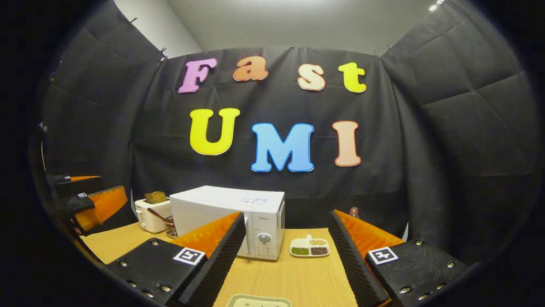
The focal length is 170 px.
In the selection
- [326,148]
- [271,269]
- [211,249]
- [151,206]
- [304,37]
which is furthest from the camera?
[304,37]

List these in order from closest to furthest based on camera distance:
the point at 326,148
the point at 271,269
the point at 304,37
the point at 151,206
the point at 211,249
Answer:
1. the point at 211,249
2. the point at 271,269
3. the point at 151,206
4. the point at 326,148
5. the point at 304,37

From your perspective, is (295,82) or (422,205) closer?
(422,205)

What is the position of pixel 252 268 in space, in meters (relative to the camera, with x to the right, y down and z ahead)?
(-0.079, 0.437, 0.441)

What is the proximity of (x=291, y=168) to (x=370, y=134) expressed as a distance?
0.548 metres

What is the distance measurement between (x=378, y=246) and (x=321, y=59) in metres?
1.300

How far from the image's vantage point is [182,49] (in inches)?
70.56

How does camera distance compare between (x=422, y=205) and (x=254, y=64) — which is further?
(x=254, y=64)

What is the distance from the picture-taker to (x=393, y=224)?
80.5 centimetres

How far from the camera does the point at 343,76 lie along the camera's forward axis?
0.977 m

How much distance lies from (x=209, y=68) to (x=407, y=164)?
1502 millimetres

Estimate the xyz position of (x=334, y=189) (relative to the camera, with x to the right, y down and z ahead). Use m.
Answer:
(0.357, 0.245, 0.914)

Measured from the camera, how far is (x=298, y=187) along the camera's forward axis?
94.2cm

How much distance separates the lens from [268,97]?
1.003 m

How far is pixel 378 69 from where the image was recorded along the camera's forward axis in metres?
0.903

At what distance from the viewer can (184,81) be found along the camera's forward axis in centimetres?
103.7

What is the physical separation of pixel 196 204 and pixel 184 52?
2.545 m

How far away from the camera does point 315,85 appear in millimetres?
994

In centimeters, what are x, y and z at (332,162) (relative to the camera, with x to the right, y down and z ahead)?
(34.7, 6.6, 93.2)

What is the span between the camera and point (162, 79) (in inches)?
41.35

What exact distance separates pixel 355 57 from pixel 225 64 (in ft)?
3.248

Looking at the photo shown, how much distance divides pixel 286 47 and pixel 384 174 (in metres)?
1.242

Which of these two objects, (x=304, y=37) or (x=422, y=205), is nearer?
(x=422, y=205)
